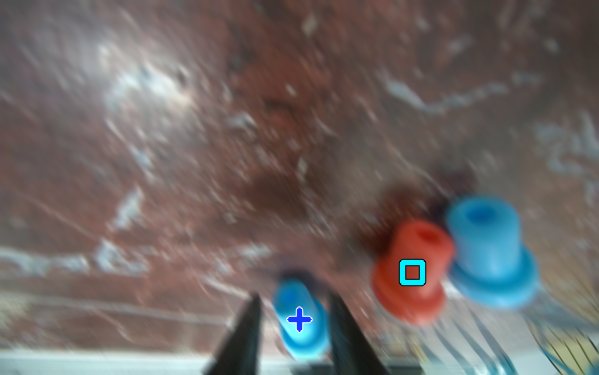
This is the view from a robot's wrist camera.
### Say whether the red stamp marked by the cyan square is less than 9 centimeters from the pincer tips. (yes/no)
yes

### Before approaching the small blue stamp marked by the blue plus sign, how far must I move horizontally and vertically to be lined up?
0.2 centimeters right / 0.4 centimeters down

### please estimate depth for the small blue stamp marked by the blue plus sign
approximately 9.3 centimeters

